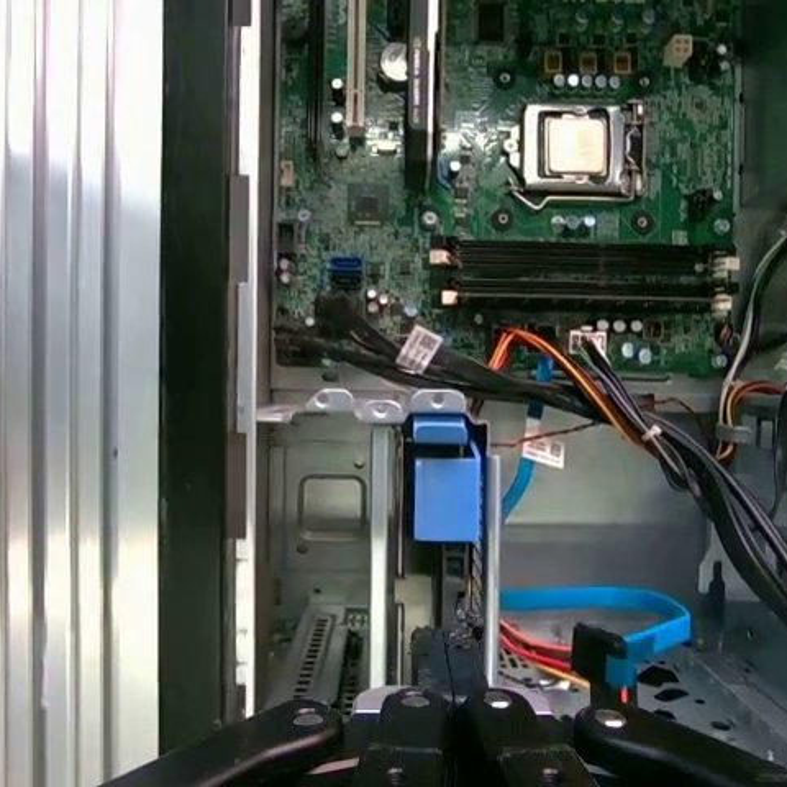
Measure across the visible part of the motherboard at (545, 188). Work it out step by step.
True size: about 24.4 cm
Endpoints: (277, 188), (735, 188)
Size in the image = 735 - 277 = 458 px
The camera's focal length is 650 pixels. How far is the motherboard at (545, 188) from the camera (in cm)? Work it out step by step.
Distance from the camera = focal length * true size / size in the image = 650 * 24.4 / 458 = 34.6 cm
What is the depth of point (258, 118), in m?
0.192
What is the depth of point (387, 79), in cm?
33.5
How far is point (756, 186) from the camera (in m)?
0.340
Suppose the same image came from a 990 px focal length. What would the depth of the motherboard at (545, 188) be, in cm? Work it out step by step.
Distance from the camera = focal length * true size / size in the image = 990 * 24.4 / 458 = 52.7 cm
